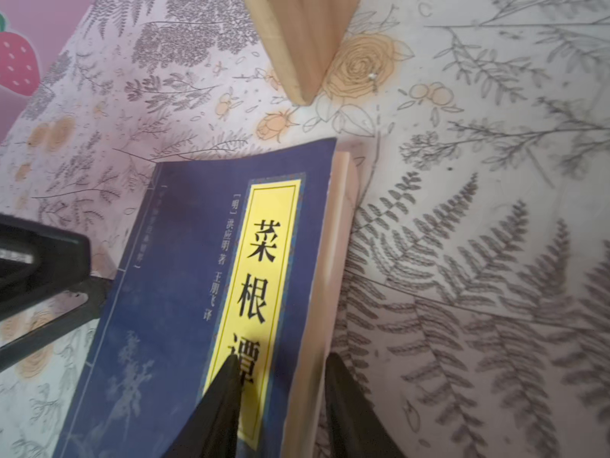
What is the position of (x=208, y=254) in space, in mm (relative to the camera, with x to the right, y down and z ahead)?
(-47, 12, 120)

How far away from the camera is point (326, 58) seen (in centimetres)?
14.4

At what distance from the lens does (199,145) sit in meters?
0.17

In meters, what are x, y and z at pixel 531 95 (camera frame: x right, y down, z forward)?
(0.094, -0.052, 0.115)

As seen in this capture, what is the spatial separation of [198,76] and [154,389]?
19.3cm

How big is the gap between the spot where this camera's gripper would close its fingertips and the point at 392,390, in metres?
0.04

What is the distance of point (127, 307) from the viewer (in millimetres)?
134

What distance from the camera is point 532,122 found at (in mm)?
112

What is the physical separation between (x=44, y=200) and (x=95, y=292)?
0.13 meters

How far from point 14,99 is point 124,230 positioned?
0.34m

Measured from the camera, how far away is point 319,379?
0.297ft

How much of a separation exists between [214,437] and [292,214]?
7.0 cm

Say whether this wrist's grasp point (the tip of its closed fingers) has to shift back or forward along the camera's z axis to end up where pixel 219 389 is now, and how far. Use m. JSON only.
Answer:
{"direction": "back", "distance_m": 0.021}

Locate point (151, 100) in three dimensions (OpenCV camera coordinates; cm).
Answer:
(-12.6, -9.8, 19.7)

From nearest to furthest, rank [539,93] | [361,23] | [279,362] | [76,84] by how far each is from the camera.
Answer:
[279,362] < [539,93] < [361,23] < [76,84]

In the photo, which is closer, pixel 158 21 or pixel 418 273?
pixel 418 273

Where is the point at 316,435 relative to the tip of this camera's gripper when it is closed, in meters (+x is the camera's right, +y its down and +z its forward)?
(0.013, 0.026, 0.007)

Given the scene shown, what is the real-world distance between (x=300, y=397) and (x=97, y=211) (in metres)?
0.19

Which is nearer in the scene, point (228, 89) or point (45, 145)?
point (228, 89)

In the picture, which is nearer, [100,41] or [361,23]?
[361,23]

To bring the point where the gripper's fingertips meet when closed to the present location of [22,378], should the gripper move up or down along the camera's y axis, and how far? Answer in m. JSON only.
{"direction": "down", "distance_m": 0.044}

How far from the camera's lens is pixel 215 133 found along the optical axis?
164 mm

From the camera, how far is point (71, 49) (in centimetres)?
27.4

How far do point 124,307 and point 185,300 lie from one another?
4.8 cm

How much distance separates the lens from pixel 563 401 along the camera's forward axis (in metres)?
0.09

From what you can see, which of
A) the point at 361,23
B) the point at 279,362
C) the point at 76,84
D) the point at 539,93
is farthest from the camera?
the point at 76,84

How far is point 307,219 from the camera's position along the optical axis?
10.0cm
